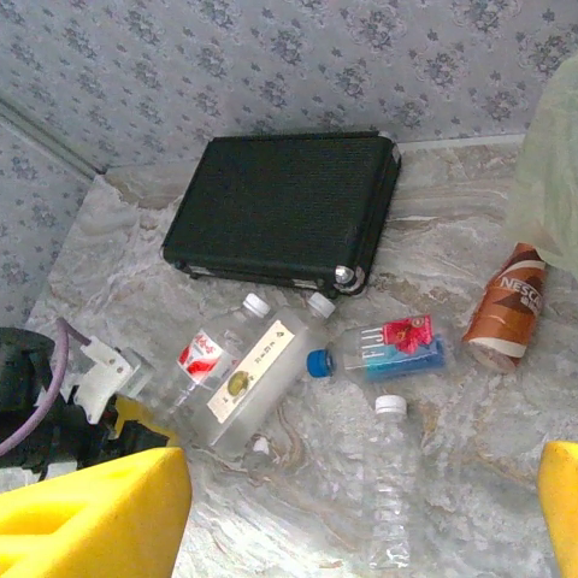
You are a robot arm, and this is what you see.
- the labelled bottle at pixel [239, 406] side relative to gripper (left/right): left
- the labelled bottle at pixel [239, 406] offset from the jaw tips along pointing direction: 33.5 centimeters
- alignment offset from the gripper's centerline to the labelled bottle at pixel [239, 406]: left: 12.9 centimeters, down: 25.8 centimeters
